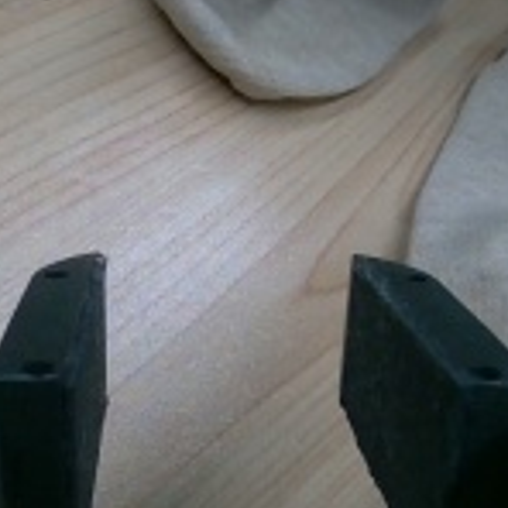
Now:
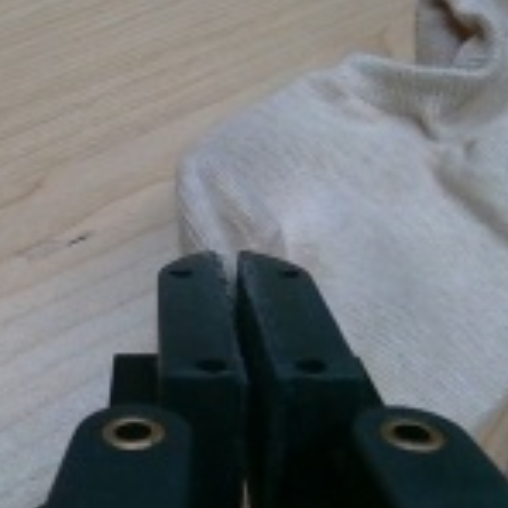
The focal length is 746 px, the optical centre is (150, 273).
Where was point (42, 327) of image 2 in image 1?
[26, 62]
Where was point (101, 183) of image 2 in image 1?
out of view
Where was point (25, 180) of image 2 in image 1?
out of view
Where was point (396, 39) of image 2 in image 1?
out of view
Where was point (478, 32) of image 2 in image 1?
out of view
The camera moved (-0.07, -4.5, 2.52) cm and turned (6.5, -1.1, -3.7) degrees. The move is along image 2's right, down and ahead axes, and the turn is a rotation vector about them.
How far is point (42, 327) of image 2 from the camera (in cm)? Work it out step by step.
In image 1: (26, 62)
Lens distortion: small
Without the rotation = (26, 62) rotated by (-6.5, 1.1, 3.7) degrees = (54, 145)
Disparity in y = 145 − 327 = -182 px
Pixels from centre = 145 − 273 = -128 px
Depth = (focal length × move down − pixels from centre × move ahead) / disparity = (746 × (-4.5) − (-128) × 2.52) / (-182) = (-3357 − (-322.56)) / (-182) = -3034.44 / (-182) = 16.7 cm
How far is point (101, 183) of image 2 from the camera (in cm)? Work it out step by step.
In image 1: out of view, so can't triangulate
Estimated depth ≈ 19.3 cm
